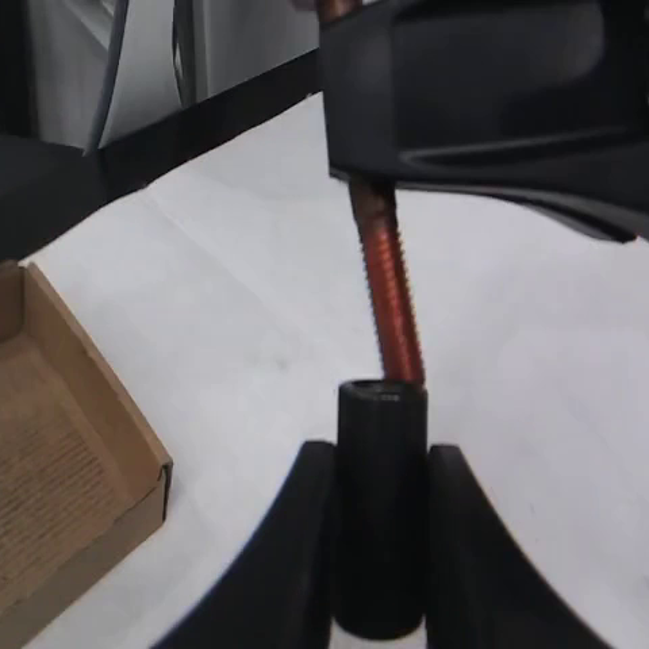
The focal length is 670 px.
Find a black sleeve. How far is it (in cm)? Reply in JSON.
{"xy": [380, 534], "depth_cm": 10.7}
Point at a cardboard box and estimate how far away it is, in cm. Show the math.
Location: (92, 394)
Endpoints: (56, 291), (56, 615)
Size in the image = 615 - 291 = 324 px
Real size ≈ 13.7 cm
Distance = focal length · real size / size in the image = 670 · 13.7 / 324 = 28.3 cm
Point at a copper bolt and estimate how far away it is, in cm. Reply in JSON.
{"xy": [386, 306], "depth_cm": 12.2}
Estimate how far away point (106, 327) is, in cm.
35.9
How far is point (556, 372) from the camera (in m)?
0.398
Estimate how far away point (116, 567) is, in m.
0.284
